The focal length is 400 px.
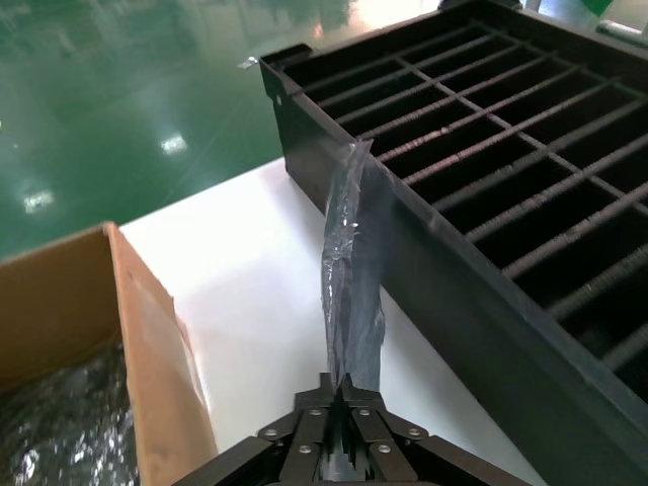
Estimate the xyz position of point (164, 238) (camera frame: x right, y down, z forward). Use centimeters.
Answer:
(-19.7, -0.3, 49.7)

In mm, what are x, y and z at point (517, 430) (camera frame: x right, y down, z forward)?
(151, 146, 303)

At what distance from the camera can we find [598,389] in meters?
0.200

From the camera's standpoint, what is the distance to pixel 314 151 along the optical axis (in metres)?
0.416

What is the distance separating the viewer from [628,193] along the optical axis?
314mm

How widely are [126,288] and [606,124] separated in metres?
0.437

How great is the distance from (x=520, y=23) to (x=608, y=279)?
0.353 m

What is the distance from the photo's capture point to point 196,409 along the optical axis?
319mm

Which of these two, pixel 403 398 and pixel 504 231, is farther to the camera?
pixel 403 398

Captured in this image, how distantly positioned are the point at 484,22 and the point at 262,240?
0.395m

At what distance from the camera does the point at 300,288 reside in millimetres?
435

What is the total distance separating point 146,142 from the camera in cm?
64.5

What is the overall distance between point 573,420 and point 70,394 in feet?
1.286

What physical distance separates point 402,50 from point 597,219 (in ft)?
1.022

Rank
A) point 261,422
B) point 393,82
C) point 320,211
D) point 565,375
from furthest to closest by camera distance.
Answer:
point 320,211, point 393,82, point 261,422, point 565,375

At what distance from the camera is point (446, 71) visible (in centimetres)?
46.9

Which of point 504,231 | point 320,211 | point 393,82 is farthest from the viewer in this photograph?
point 320,211

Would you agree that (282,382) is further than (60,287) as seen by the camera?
Yes

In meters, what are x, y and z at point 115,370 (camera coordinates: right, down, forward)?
(-0.187, 0.118, 0.359)

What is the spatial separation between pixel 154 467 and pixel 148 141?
0.568 m

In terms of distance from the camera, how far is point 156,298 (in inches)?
12.89

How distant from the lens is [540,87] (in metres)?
0.414

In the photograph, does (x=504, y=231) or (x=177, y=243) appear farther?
(x=177, y=243)
